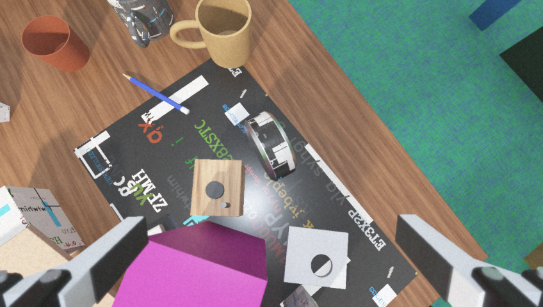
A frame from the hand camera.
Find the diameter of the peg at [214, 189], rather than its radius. 2.0 centimeters
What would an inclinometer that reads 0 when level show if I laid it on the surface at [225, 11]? 89°
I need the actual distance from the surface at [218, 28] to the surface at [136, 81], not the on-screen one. 14.5 centimeters
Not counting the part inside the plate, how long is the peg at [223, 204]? 3.5 centimeters
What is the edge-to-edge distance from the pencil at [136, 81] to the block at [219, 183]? 8.3 centimeters
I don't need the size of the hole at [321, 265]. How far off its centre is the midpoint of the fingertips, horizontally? 9.7 centimeters
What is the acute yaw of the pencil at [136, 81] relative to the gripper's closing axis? 31°
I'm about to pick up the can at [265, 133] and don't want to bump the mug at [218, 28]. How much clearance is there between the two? 9.7 centimeters
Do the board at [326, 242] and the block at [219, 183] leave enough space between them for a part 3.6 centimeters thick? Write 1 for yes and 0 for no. 1
